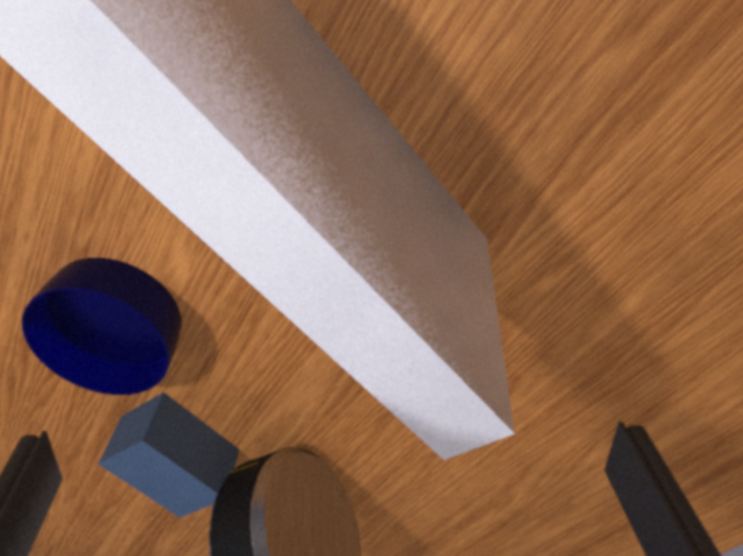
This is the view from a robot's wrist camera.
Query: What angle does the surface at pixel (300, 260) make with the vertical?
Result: approx. 90 deg
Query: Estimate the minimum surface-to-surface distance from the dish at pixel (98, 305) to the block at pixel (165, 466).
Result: approx. 2.4 centimetres
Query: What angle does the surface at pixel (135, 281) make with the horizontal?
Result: approx. 85 deg
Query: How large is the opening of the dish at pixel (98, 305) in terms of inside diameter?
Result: approx. 6.3 centimetres
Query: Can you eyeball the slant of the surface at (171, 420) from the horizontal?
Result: approx. 90 deg
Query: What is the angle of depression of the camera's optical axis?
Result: approx. 51 deg
